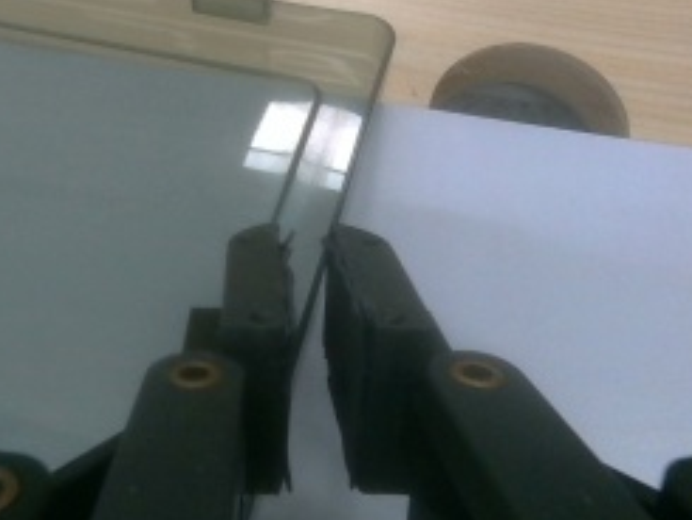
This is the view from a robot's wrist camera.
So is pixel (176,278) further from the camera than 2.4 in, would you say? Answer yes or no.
Yes.
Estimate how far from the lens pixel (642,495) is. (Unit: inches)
2.6 in.
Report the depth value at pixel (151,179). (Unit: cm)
13.5 cm.
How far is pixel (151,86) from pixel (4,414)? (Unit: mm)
89 mm.
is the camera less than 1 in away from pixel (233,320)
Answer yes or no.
No.
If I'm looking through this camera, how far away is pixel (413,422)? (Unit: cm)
7.5 cm.
